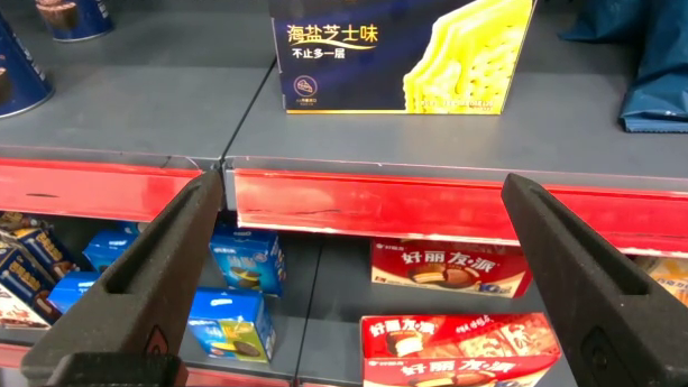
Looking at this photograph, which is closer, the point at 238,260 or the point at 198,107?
the point at 198,107

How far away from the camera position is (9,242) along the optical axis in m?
0.56

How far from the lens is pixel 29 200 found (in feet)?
0.89

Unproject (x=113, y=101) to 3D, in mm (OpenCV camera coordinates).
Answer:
(-199, -80, 312)

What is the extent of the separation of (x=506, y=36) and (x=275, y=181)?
203 millimetres

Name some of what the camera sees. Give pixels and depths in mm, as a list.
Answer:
- dark blue biscuit box (402,49): 277 mm

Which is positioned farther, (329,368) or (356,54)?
(329,368)

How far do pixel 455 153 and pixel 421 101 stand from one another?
65 millimetres

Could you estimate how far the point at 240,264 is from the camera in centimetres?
57.0

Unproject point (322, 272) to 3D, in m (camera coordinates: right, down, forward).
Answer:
(-0.039, 0.142, 0.664)

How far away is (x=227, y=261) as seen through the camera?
1.854ft

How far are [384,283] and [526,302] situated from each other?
0.800 ft

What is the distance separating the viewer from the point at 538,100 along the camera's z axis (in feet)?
1.06

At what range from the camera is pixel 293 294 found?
63.7cm

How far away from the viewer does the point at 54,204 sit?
0.27m

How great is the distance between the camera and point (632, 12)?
399 mm

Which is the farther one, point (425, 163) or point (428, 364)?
point (428, 364)

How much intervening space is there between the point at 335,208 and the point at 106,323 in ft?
0.65
